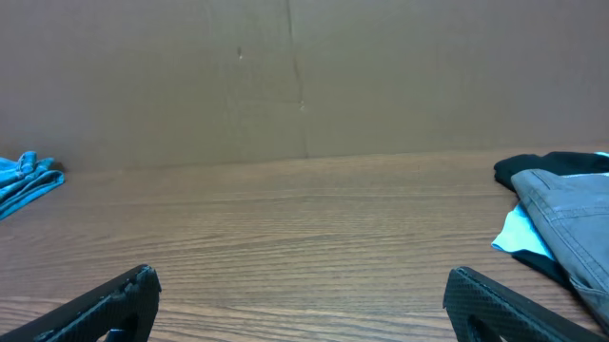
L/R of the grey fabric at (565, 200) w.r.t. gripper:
right
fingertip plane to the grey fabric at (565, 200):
8.6 in
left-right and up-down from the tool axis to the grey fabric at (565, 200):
11.2 in to the right / 3.9 in down
